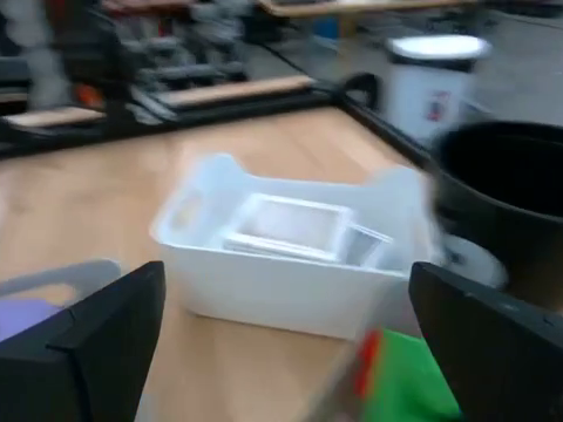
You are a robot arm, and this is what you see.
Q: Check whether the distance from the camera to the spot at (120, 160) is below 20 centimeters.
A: no
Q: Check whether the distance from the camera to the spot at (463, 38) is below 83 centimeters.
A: no
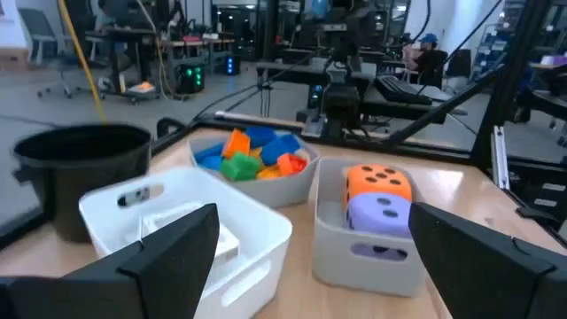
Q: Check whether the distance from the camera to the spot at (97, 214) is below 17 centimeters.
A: no
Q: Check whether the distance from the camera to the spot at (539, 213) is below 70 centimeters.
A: yes
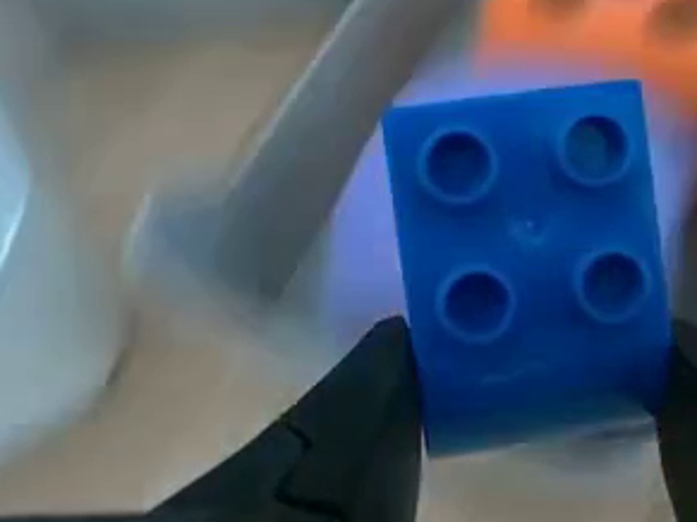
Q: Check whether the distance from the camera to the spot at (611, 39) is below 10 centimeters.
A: no
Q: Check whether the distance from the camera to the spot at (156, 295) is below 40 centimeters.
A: yes
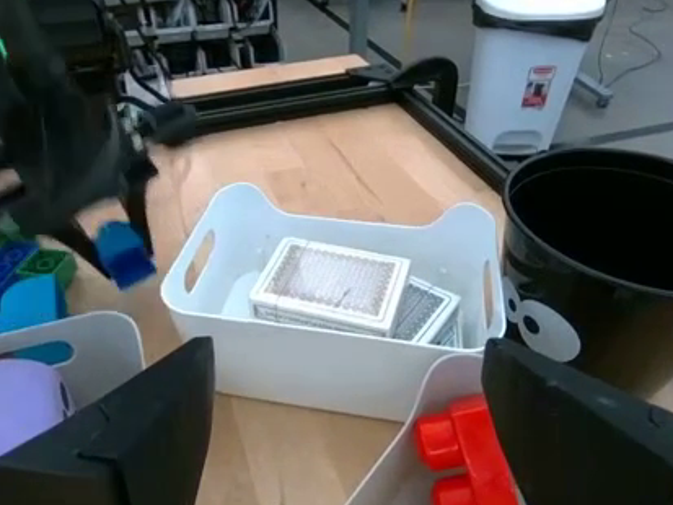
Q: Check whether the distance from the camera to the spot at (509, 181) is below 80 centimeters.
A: yes
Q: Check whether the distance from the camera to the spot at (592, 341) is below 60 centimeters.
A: yes
